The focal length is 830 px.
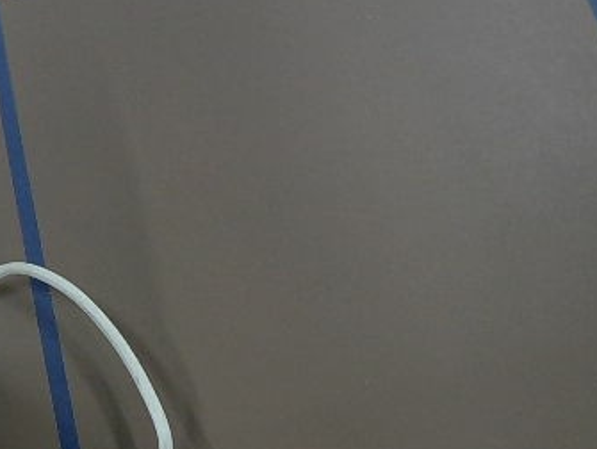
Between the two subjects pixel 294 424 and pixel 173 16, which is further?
pixel 173 16

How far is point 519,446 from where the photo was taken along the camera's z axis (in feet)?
1.509

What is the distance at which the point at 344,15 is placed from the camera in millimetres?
571

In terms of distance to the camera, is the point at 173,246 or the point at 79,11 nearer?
the point at 173,246

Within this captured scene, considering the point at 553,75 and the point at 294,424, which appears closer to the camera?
the point at 294,424

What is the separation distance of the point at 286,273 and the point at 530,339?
0.148 m

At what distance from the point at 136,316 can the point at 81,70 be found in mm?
171

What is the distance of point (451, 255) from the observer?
50.5cm

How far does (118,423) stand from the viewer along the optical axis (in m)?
0.449

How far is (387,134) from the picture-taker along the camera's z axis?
53.6cm

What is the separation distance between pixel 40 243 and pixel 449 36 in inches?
11.76

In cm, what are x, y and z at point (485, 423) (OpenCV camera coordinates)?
(10.6, 11.2, 46.4)

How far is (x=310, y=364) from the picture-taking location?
0.471 metres

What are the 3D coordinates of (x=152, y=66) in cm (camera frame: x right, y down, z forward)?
(-9.5, -10.1, 54.4)

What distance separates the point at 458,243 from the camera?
20.01 inches

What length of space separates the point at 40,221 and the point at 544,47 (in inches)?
13.65

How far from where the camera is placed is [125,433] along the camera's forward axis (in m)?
0.447

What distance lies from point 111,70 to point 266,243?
0.509 ft

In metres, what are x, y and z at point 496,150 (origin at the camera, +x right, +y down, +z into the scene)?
(0.125, -0.046, 0.537)

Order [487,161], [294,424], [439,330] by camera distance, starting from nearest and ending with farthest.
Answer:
[294,424]
[439,330]
[487,161]

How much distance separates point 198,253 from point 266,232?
0.043 meters

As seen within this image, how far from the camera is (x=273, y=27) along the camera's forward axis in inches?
22.15

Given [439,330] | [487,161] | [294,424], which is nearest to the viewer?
[294,424]
